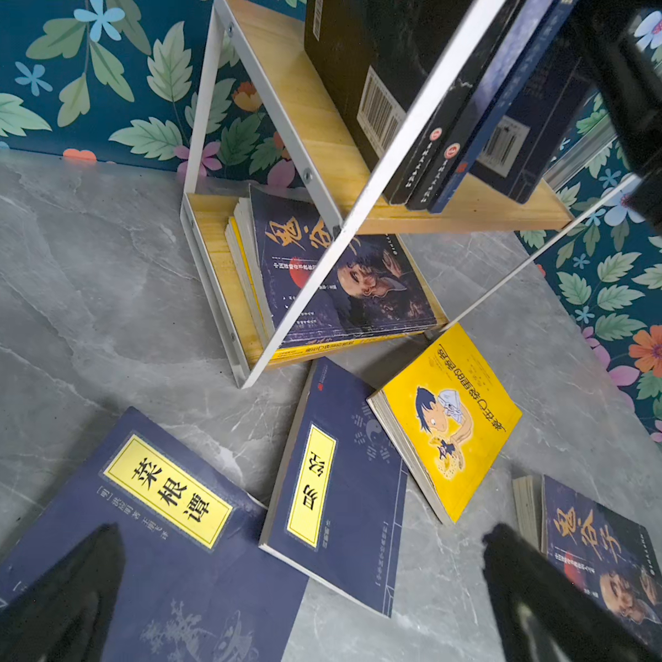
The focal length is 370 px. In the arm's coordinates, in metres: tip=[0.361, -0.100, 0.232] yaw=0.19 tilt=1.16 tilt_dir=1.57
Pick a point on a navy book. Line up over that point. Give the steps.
Navy book: at (336, 508)
Spot straight below the gripper: (176, 606)
Gap right in the picture ≈ 0.120 m
Gap up in the picture ≈ 0.067 m
Picture right, in the arm's axes = (cos(yaw), sin(yaw)) = (cos(0.19), sin(0.19)) = (0.982, 0.189)
Picture up, in the arm's axes = (-sin(yaw), cos(yaw)) = (-0.189, 0.982)
Move = gap right × picture right + gap up × picture up = 0.120 × (0.982, 0.189) + 0.067 × (-0.189, 0.982) = (0.105, 0.088) m
New position = tip + move = (0.361, -0.100) + (0.105, 0.088) = (0.466, -0.012) m
Length of the move = √(0.105² + 0.088²) = 0.137 m
Lined up to begin with (within 0.02 m)? 0.137 ≥ 0.02, so no
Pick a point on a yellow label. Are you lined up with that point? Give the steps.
Yellow label: at (153, 479)
Spot straight below the gripper: (176, 606)
Gap right in the picture ≈ -0.032 m
Gap up in the picture ≈ 0.070 m
Picture right, in the arm's axes = (cos(yaw), sin(yaw)) = (cos(0.19), sin(0.19)) = (0.982, 0.189)
Picture up, in the arm's axes = (-sin(yaw), cos(yaw)) = (-0.189, 0.982)
Move = gap right × picture right + gap up × picture up = -0.032 × (0.982, 0.189) + 0.070 × (-0.189, 0.982) = (-0.045, 0.063) m
New position = tip + move = (0.361, -0.100) + (-0.045, 0.063) = (0.316, -0.037) m
Length of the move = √((-0.045)² + 0.063²) = 0.077 m
Lined up (within 0.02 m)? 0.077 ≥ 0.02, so no
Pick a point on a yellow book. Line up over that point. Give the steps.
Yellow book: at (447, 412)
Spot straight below the gripper: (176, 606)
Gap right in the picture ≈ 0.266 m
Gap up in the picture ≈ 0.175 m
Picture right, in the arm's axes = (cos(yaw), sin(yaw)) = (cos(0.19), sin(0.19)) = (0.982, 0.189)
Picture up, in the arm's axes = (-sin(yaw), cos(yaw)) = (-0.189, 0.982)
Move = gap right × picture right + gap up × picture up = 0.266 × (0.982, 0.189) + 0.175 × (-0.189, 0.982) = (0.228, 0.222) m
New position = tip + move = (0.361, -0.100) + (0.228, 0.222) = (0.589, 0.122) m
Length of the move = √(0.228² + 0.222²) = 0.318 m
Lined up to begin with (within 0.02 m)? 0.318 ≥ 0.02, so no
